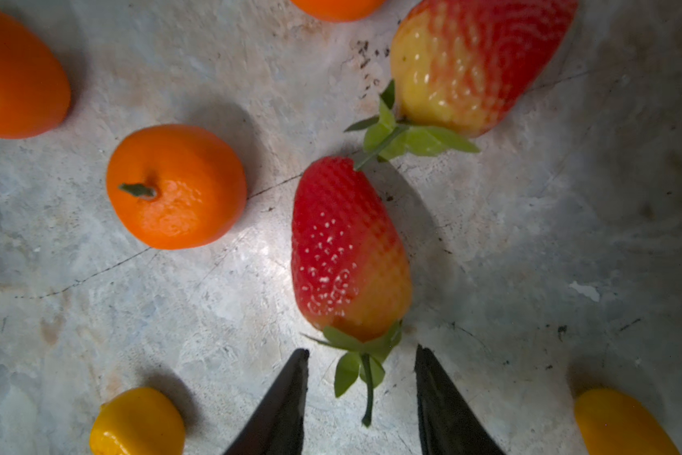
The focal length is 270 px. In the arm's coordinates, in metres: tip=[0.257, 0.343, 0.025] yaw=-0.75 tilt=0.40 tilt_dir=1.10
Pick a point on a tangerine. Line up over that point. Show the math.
Tangerine: at (176, 179)
Where the gripper would land: (357, 364)
Error right in the image: about -0.059 m
Error up in the image: about 0.059 m
Image right, in the arm's axes = (cos(yaw), sin(yaw)) = (cos(-0.75), sin(-0.75)) = (0.732, -0.682)
Image up, in the arm's axes = (-sin(yaw), cos(yaw)) = (0.682, 0.732)
Move = error right * image right + error up * image up = -0.059 * (0.732, -0.682) + 0.059 * (0.682, 0.732) = (-0.003, 0.083) m
Target = tip + move = (0.257, 0.343) + (-0.003, 0.083) = (0.254, 0.426) m
Distance to move = sqrt((-0.003)^2 + 0.083^2) = 0.083 m
Already lined up (within 0.02 m)? 0.083 >= 0.02, so no
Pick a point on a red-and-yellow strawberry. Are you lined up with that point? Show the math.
Red-and-yellow strawberry: at (478, 38)
Where the gripper would land: (357, 364)
Error right in the image: about 0.032 m
Error up in the image: about 0.094 m
Image right, in the arm's axes = (cos(yaw), sin(yaw)) = (cos(-0.75), sin(-0.75)) = (0.732, -0.682)
Image up, in the arm's axes = (-sin(yaw), cos(yaw)) = (0.682, 0.732)
Move = error right * image right + error up * image up = 0.032 * (0.732, -0.682) + 0.094 * (0.682, 0.732) = (0.088, 0.047) m
Target = tip + move = (0.257, 0.343) + (0.088, 0.047) = (0.345, 0.390) m
Distance to move = sqrt(0.088^2 + 0.047^2) = 0.100 m
Lined up (within 0.02 m)? 0.100 >= 0.02, so no
